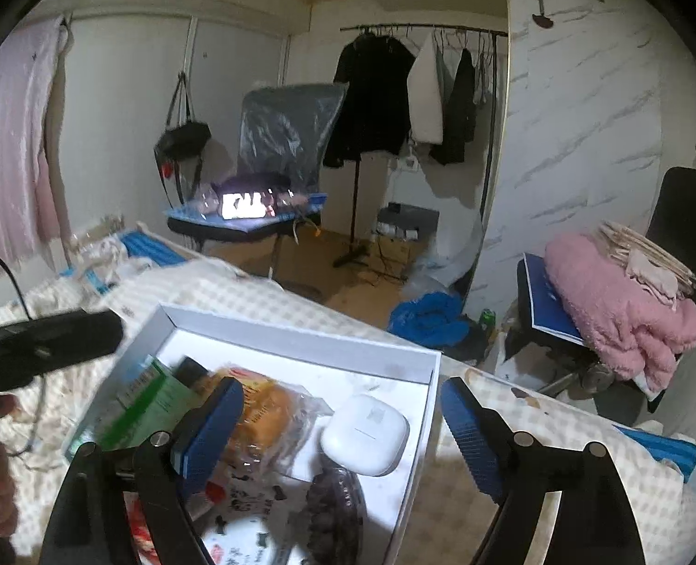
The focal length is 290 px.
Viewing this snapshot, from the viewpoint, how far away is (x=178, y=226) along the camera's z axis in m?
0.81

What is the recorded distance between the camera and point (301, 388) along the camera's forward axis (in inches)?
7.65

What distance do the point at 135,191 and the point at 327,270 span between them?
3.850 feet

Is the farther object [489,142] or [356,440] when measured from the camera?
[489,142]

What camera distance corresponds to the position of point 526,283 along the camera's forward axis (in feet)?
1.88

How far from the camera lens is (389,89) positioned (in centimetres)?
116.0

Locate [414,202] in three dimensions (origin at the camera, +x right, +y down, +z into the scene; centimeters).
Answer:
(39.6, -48.1, 162.7)

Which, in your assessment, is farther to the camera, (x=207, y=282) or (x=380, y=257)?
(x=380, y=257)

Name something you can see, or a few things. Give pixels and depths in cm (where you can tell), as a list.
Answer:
- white earbud case [367,433]
- clip [335,509]: 11.6 cm

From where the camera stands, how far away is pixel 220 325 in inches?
8.90

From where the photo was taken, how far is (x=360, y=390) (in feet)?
0.62

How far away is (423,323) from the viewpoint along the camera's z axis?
1114 mm

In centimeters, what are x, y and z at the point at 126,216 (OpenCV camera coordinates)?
(-114.9, -36.9, 114.0)

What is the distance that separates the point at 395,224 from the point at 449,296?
450 mm

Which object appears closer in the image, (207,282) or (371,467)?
(371,467)

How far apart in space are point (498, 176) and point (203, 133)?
141.4 cm

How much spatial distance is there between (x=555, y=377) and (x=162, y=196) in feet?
6.07

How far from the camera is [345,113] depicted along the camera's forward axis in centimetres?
123.3
